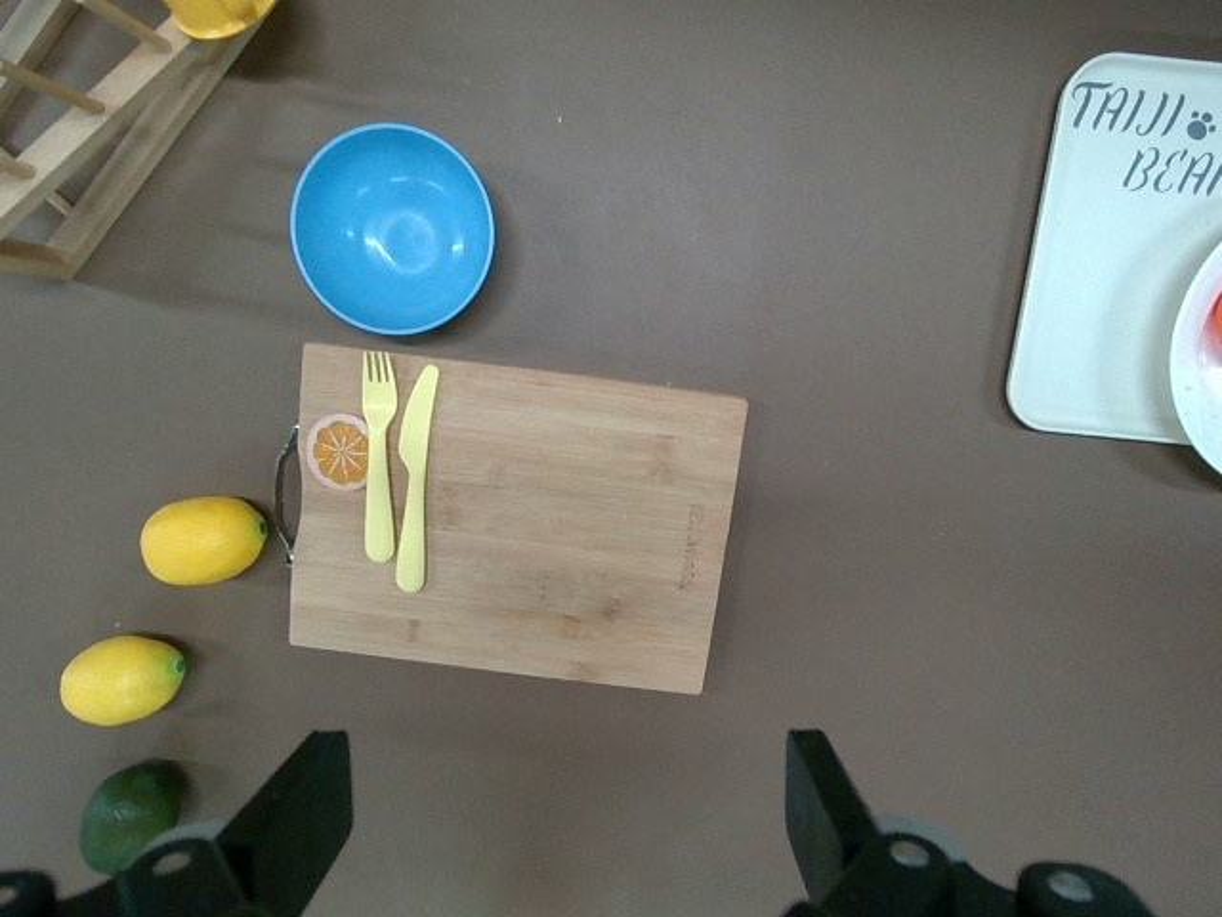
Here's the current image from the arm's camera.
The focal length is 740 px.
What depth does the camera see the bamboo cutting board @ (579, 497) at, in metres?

about 0.565 m

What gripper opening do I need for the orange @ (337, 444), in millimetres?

about 47 mm

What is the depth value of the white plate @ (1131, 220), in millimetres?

about 544 mm

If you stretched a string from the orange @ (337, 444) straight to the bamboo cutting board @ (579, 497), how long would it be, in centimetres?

about 18.6 cm

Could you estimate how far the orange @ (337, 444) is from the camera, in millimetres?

about 552 mm

